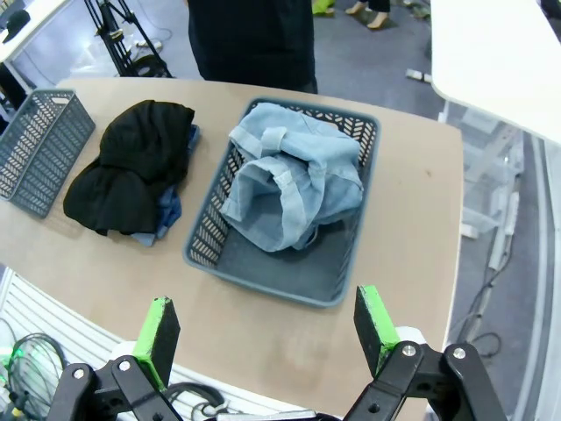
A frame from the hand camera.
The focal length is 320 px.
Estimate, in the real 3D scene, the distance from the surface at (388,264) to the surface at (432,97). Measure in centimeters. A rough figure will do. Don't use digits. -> one hundred sixty-nine centimetres
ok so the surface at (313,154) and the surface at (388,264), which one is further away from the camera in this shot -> the surface at (388,264)
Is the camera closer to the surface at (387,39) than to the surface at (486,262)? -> no
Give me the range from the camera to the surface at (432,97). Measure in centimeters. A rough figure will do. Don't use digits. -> one hundred seventy-six centimetres
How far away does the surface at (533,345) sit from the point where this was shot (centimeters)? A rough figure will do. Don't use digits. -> one hundred fourteen centimetres
